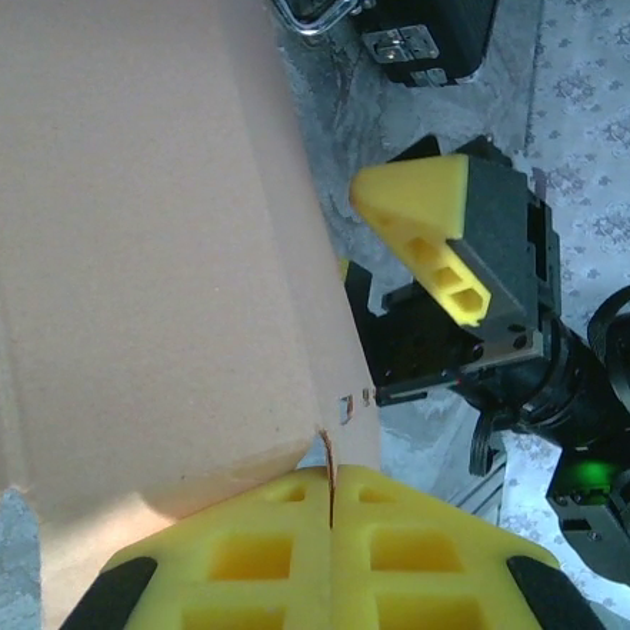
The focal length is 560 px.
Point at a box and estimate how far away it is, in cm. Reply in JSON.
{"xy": [105, 326], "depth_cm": 8.6}
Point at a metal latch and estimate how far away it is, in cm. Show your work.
Pixel: (400, 45)
Endpoints: (367, 49), (434, 40)
Size in pixels = √((434 − 367)² + (49 − 40)²) = 68 px
Actual size ≈ 3.9 cm
Distance from the camera = focal length × actual size ÷ size in pixels = 560 × 3.9 ÷ 68 = 32.1 cm
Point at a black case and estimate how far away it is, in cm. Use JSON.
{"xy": [425, 30], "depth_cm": 30.6}
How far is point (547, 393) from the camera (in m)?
0.246
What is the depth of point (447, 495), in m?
0.580
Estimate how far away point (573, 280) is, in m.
0.711
